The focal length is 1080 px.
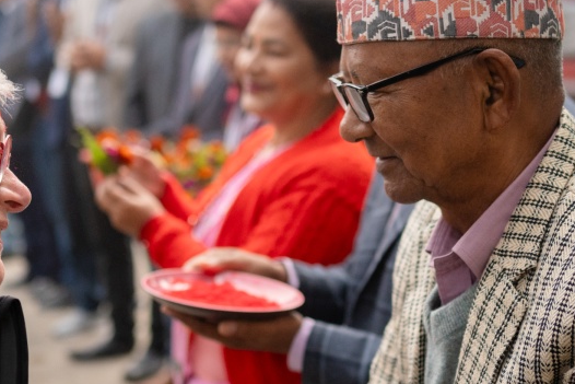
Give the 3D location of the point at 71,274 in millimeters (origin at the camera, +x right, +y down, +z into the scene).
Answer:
(-1359, 516, 6707)

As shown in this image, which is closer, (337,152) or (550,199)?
(550,199)

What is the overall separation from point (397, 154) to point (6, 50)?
597cm

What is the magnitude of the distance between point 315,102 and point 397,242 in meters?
0.61

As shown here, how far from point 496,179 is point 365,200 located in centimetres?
102

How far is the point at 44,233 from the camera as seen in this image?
23.7ft

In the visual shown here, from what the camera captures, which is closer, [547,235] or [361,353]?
[547,235]

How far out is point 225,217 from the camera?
2.93 metres

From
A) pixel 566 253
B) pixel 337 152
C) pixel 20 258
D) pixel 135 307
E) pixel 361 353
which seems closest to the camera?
pixel 566 253

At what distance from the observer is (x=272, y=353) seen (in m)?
2.67

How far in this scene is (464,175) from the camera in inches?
66.7

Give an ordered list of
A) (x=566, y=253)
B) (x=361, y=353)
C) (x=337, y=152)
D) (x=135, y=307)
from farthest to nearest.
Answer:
1. (x=135, y=307)
2. (x=337, y=152)
3. (x=361, y=353)
4. (x=566, y=253)

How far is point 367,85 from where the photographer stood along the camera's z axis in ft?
5.58

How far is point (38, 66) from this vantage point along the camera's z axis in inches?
276

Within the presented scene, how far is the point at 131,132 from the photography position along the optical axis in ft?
15.4

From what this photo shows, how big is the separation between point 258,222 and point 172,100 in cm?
309

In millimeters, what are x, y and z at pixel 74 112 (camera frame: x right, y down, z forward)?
(-1277, -479, 6428)

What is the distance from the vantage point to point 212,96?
5.28 metres

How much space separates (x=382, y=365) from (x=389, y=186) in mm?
459

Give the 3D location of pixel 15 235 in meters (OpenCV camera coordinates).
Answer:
(-2.17, 0.35, 8.51)

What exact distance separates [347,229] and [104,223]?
11.1ft

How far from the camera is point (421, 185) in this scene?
5.68ft

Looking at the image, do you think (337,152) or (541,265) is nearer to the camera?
(541,265)
